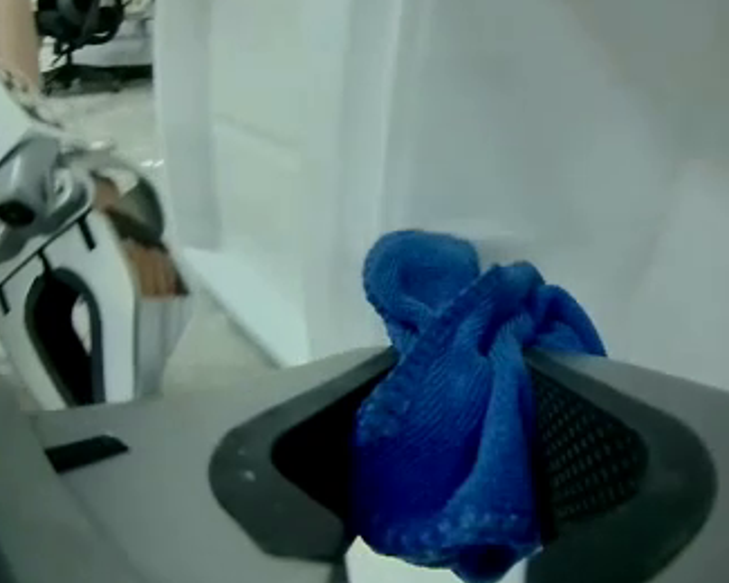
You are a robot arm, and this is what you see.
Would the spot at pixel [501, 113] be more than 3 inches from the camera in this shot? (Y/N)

Y

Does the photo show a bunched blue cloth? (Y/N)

Y

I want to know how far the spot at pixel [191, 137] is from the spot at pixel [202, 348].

8.8 inches

